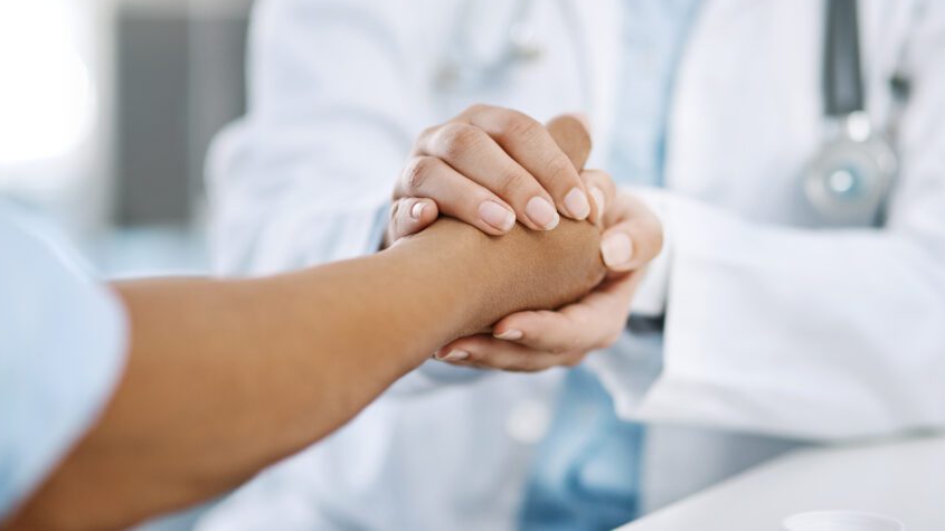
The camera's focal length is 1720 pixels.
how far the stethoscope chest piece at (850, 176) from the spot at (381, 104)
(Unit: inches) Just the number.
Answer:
12.6
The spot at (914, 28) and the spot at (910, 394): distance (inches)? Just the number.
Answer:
10.6
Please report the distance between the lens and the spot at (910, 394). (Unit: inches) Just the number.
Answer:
41.8
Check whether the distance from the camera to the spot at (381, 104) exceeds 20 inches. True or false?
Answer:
True.
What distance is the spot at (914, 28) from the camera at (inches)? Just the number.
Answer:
46.9
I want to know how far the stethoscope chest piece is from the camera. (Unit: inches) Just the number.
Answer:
44.1
